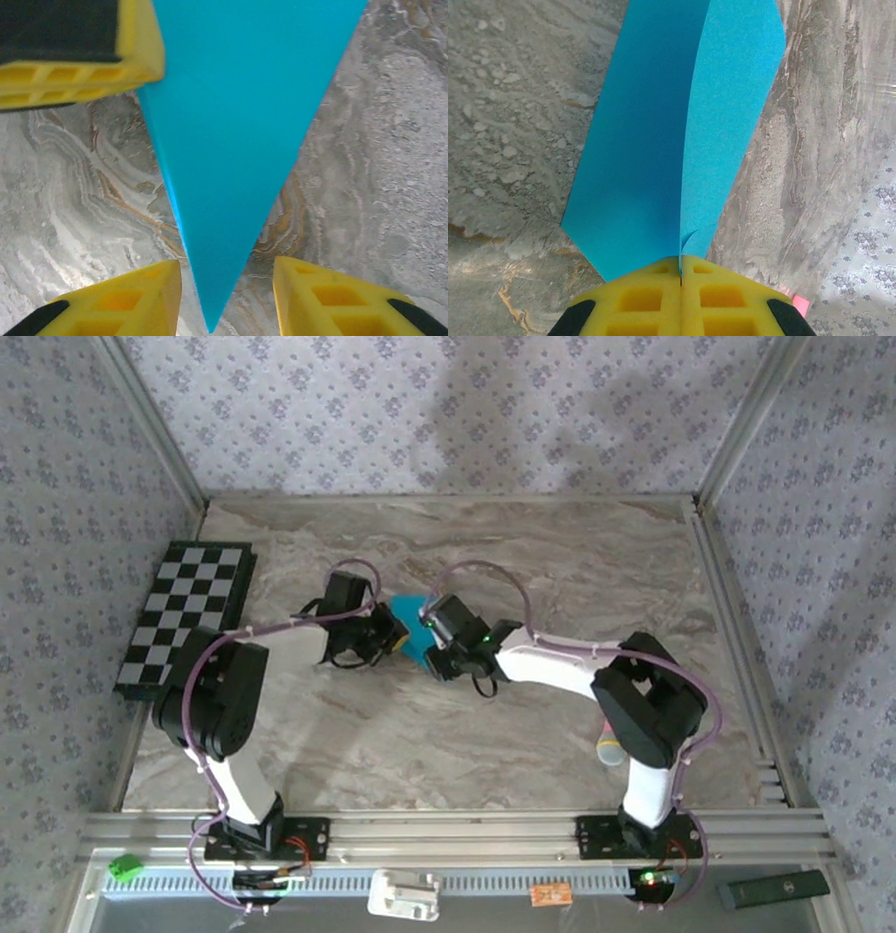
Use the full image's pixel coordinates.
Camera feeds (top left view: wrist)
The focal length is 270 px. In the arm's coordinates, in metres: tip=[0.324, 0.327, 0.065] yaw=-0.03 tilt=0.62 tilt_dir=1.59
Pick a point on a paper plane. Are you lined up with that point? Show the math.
Paper plane: pixel (231, 126)
Spot straight below the gripper: (230, 257)
Error right in the image ≈ 0.002 m
Error up in the image ≈ 0.060 m
Image right, in the arm's axes = (cos(yaw), sin(yaw)) = (cos(-0.03), sin(-0.03)) = (1.000, -0.030)
Image up, in the arm's axes = (-sin(yaw), cos(yaw)) = (0.030, 1.000)
Move = error right × image right + error up × image up = 0.002 × (1.000, -0.030) + 0.060 × (0.030, 1.000) = (0.004, 0.060) m
Target = tip + move = (0.324, 0.327) + (0.004, 0.060) = (0.328, 0.387) m
Length of the move = √(0.004² + 0.060²) = 0.060 m
Lined up (within 0.02 m)? 0.060 ≥ 0.02, so no
